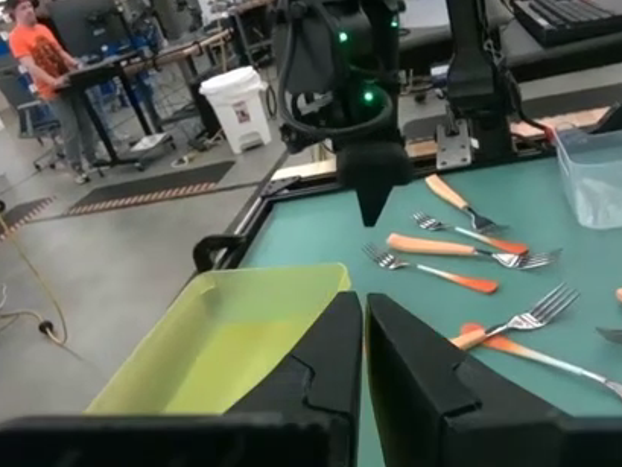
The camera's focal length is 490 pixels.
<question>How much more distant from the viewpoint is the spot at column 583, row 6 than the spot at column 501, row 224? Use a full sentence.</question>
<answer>Taking the spot at column 501, row 224 as the reference, the spot at column 583, row 6 is farther away by 18.6 inches.</answer>
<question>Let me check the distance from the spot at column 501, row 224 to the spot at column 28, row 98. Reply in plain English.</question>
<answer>Straight-line distance, the spot at column 501, row 224 to the spot at column 28, row 98: 253.3 inches.</answer>
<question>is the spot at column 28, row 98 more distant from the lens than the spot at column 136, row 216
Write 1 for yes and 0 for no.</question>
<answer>1</answer>
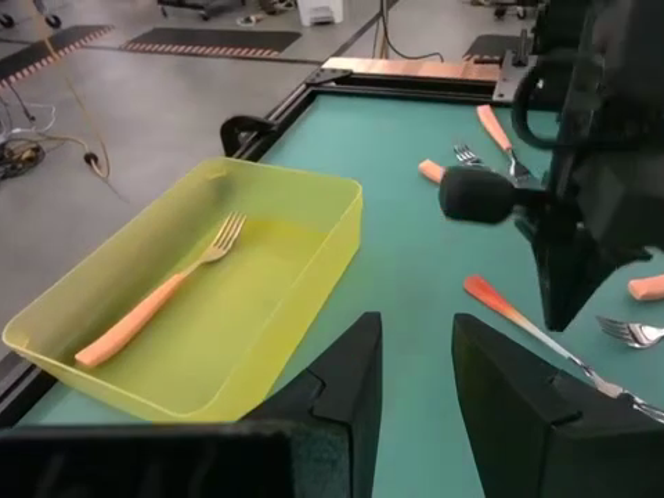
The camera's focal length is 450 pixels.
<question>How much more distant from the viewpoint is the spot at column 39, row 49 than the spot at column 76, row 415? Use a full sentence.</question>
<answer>Taking the spot at column 76, row 415 as the reference, the spot at column 39, row 49 is farther away by 154.3 inches.</answer>
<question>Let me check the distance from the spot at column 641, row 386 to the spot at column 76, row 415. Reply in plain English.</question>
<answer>Straight-line distance, the spot at column 641, row 386 to the spot at column 76, row 415: 16.7 inches.</answer>
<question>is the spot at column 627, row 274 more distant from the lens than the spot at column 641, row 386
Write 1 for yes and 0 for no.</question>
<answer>1</answer>
